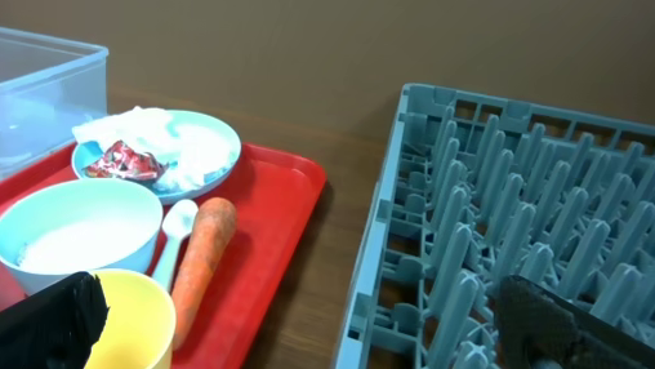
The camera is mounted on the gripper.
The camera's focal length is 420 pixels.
### To grab the carrot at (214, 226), should the operator jog the gripper to the right or left, as seen in the camera image?
Left.

### For someone being photographed and looking back at this camera, is the carrot on their right or left?
Right.

